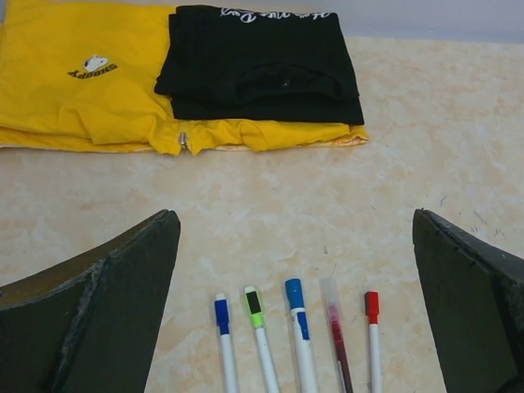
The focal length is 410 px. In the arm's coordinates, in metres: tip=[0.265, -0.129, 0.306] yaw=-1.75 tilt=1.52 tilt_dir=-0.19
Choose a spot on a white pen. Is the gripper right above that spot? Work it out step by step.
White pen: at (221, 306)
Going straight down, the gripper lands at: (237, 374)
Offset right in the image ≈ -0.022 m
Offset up in the image ≈ 0.058 m
Image right, in the arm's axes = (cos(yaw), sin(yaw)) = (cos(-1.75), sin(-1.75)) = (-0.178, -0.984)
Image up, in the arm's axes = (-sin(yaw), cos(yaw)) = (0.984, -0.178)
Move = offset right · image right + offset up · image up = -0.022 · (-0.178, -0.984) + 0.058 · (0.984, -0.178) = (0.061, 0.011) m
Goal = tip + move = (0.265, -0.129) + (0.061, 0.011) = (0.326, -0.118) m
Length of the move = √(0.061² + 0.011²) = 0.062 m
Lined up (within 0.02 m)? 0.062 ≥ 0.02, so no
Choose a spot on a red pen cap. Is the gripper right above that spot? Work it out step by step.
Red pen cap: at (370, 298)
Going straight down, the gripper lands at: (237, 374)
Offset right in the image ≈ 0.135 m
Offset up in the image ≈ 0.076 m
Image right, in the arm's axes = (cos(yaw), sin(yaw)) = (cos(-1.75), sin(-1.75)) = (-0.178, -0.984)
Image up, in the arm's axes = (-sin(yaw), cos(yaw)) = (0.984, -0.178)
Move = offset right · image right + offset up · image up = 0.135 · (-0.178, -0.984) + 0.076 · (0.984, -0.178) = (0.051, -0.146) m
Goal = tip + move = (0.265, -0.129) + (0.051, -0.146) = (0.316, -0.275) m
Length of the move = √(0.051² + (-0.146)²) = 0.155 m
Lined up (within 0.02 m)? 0.155 ≥ 0.02, so no
